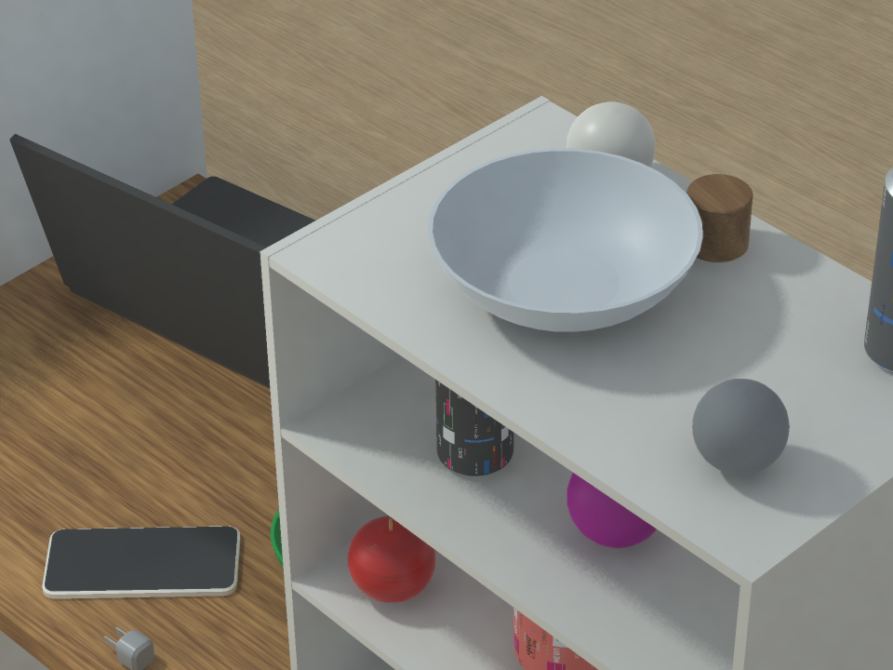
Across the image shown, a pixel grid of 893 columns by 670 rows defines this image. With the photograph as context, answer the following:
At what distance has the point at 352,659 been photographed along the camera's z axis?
1.899m

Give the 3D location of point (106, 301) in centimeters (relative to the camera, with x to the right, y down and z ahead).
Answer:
(-32.1, -3.1, 228.5)

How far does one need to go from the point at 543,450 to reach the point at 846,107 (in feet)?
8.351

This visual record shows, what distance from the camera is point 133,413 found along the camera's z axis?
85.87 inches

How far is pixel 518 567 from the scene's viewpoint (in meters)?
1.586

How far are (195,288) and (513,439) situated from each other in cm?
57.5

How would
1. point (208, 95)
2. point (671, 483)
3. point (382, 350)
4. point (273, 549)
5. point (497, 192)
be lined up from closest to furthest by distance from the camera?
point (671, 483), point (497, 192), point (382, 350), point (273, 549), point (208, 95)

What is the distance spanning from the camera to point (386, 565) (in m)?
1.734

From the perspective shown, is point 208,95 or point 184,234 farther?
point 208,95

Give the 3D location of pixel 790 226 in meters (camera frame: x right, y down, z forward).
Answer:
(0.519, -0.164, 3.652)

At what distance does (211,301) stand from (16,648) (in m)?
0.624

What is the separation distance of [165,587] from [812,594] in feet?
2.396

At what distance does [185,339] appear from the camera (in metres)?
2.238

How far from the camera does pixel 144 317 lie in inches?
88.91

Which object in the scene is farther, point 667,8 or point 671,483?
point 667,8

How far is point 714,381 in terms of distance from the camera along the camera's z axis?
1.498 meters

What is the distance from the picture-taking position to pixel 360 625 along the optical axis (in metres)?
1.755
